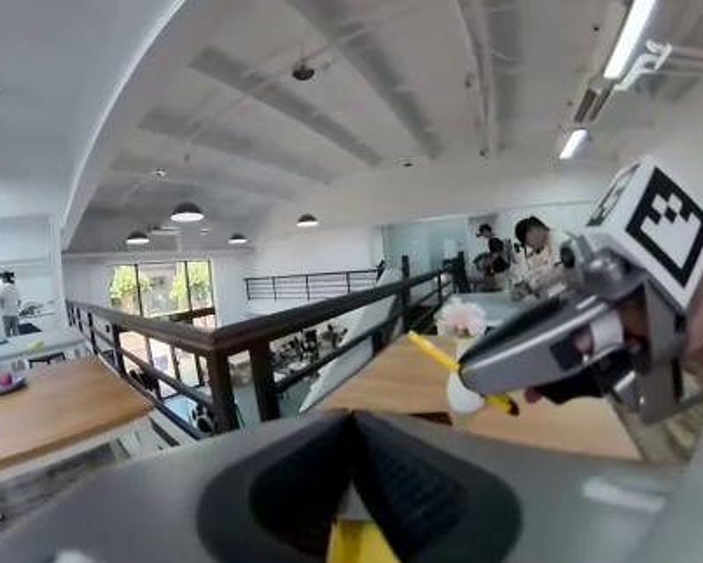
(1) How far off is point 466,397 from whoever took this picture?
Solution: Around 645 mm.
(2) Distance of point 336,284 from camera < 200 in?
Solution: No
